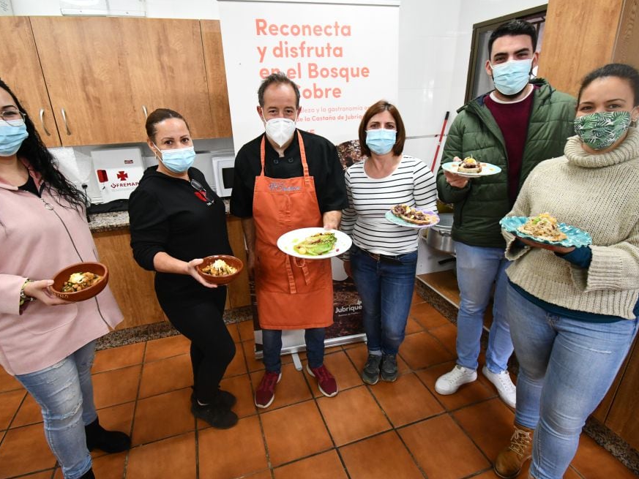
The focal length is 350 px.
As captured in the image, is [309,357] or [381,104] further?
[309,357]

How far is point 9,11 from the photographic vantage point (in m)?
2.31

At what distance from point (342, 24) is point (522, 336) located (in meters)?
1.98

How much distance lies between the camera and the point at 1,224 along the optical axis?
1092mm

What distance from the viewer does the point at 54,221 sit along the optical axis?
1219mm

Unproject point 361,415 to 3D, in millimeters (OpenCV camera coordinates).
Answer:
(234, 999, 1986)

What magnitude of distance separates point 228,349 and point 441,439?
1207 millimetres

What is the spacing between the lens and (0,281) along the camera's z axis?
1.06 metres

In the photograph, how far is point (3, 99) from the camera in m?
1.13

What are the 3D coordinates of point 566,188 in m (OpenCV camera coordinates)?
(0.84, -0.18, 1.22)

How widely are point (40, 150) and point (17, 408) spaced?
69.9 inches

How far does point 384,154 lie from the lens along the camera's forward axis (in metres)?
1.76

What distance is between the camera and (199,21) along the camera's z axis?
237cm

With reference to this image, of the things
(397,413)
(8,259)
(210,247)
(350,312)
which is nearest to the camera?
(8,259)

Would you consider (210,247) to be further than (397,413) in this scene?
No

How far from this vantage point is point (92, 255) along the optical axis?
141 centimetres

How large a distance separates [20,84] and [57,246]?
68.0 inches

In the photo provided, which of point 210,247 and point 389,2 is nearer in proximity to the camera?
point 210,247

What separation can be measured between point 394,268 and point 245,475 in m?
1.26

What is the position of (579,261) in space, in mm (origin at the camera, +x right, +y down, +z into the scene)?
(782, 66, 1079)

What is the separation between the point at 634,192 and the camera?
1.08 metres

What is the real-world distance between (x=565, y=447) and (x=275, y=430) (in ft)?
4.33

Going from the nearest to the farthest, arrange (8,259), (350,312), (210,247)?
(8,259)
(210,247)
(350,312)
